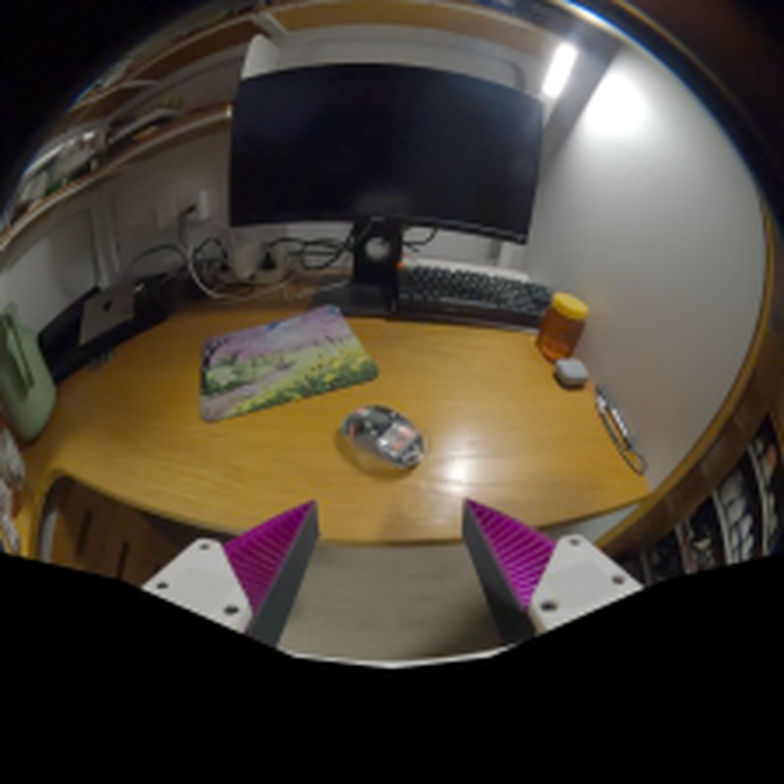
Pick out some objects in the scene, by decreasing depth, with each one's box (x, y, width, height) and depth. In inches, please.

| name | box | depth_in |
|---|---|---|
| black keyboard | [396, 262, 157, 67] | 22.2 |
| orange bottle | [536, 290, 52, 70] | 19.3 |
| floral mouse pad | [200, 304, 178, 116] | 17.3 |
| transparent computer mouse | [340, 406, 84, 63] | 12.9 |

